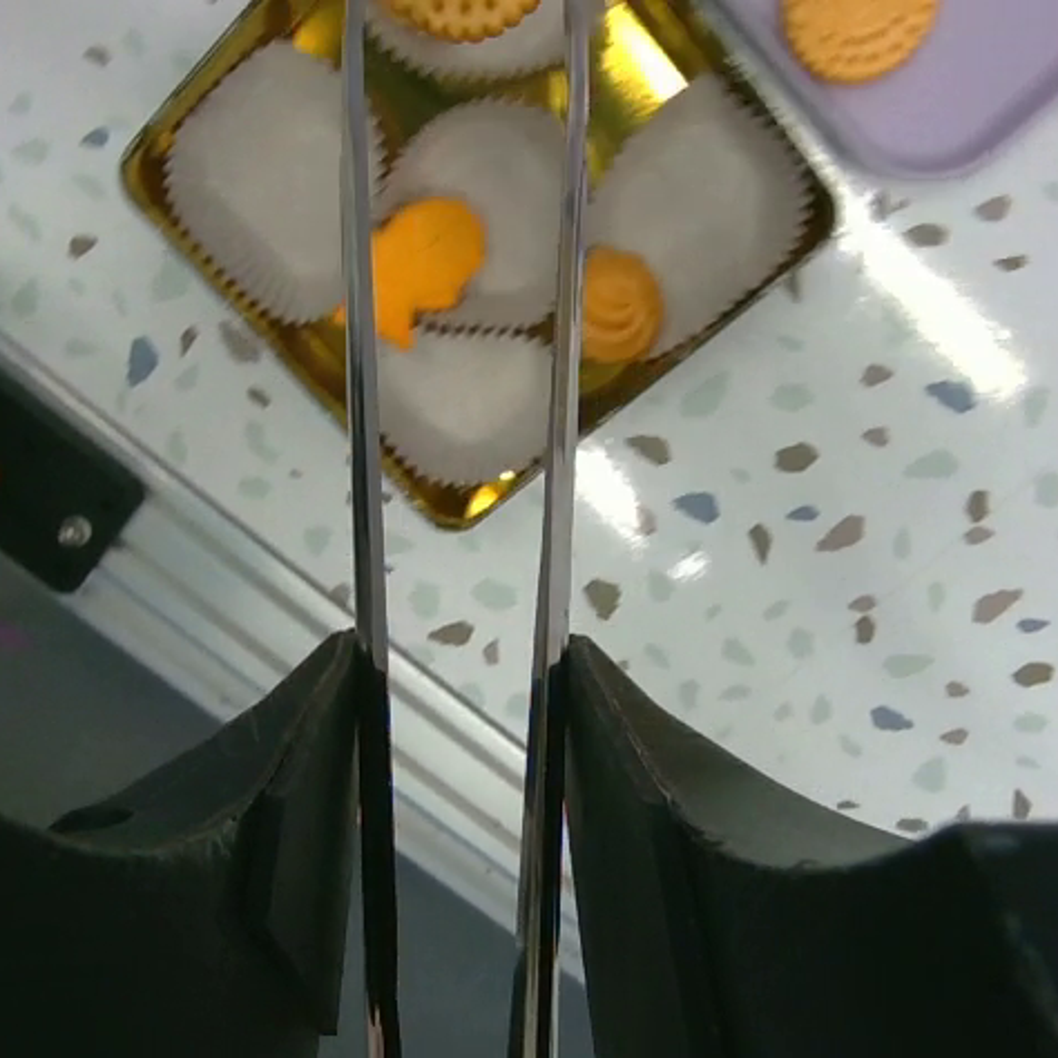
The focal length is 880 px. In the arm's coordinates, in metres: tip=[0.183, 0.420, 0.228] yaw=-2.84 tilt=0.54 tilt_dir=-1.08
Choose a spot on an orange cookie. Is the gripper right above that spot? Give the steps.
Orange cookie: pixel (842, 39)
Where the gripper would land: (525, 427)
Gap right in the image: about 0.098 m
Gap up in the image: about 0.128 m
Image right, in the arm's axes = (cos(yaw), sin(yaw)) = (cos(-2.84), sin(-2.84)) = (-0.955, -0.297)
Image up, in the arm's axes = (-sin(yaw), cos(yaw)) = (0.297, -0.955)
Move = gap right * image right + gap up * image up = 0.098 * (-0.955, -0.297) + 0.128 * (0.297, -0.955) = (-0.056, -0.151) m
Target = tip + move = (0.183, 0.420) + (-0.056, -0.151) = (0.127, 0.269) m
Length of the move = sqrt((-0.056)^2 + (-0.151)^2) = 0.161 m
Lined up (within 0.02 m)? 0.161 >= 0.02, so no
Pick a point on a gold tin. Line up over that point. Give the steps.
Gold tin: pixel (655, 45)
Where the gripper would land: (525, 427)
Gap right in the image: about 0.039 m
Gap up in the image: about 0.124 m
Image right, in the arm's axes = (cos(yaw), sin(yaw)) = (cos(-2.84), sin(-2.84)) = (-0.955, -0.297)
Image up, in the arm's axes = (-sin(yaw), cos(yaw)) = (0.297, -0.955)
Move = gap right * image right + gap up * image up = 0.039 * (-0.955, -0.297) + 0.124 * (0.297, -0.955) = (0.000, -0.130) m
Target = tip + move = (0.183, 0.420) + (0.000, -0.130) = (0.183, 0.290) m
Length of the move = sqrt(0.000^2 + (-0.130)^2) = 0.130 m
Lined up already (within 0.02 m)? 0.130 >= 0.02, so no
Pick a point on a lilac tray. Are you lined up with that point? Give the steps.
Lilac tray: pixel (996, 61)
Where the gripper would land: (525, 427)
Gap right in the image: about 0.150 m
Gap up in the image: about 0.123 m
Image right, in the arm's axes = (cos(yaw), sin(yaw)) = (cos(-2.84), sin(-2.84)) = (-0.955, -0.297)
Image up, in the arm's axes = (-sin(yaw), cos(yaw)) = (0.297, -0.955)
Move = gap right * image right + gap up * image up = 0.150 * (-0.955, -0.297) + 0.123 * (0.297, -0.955) = (-0.107, -0.162) m
Target = tip + move = (0.183, 0.420) + (-0.107, -0.162) = (0.076, 0.258) m
Length of the move = sqrt((-0.107)^2 + (-0.162)^2) = 0.194 m
Lined up (within 0.02 m)? 0.194 >= 0.02, so no
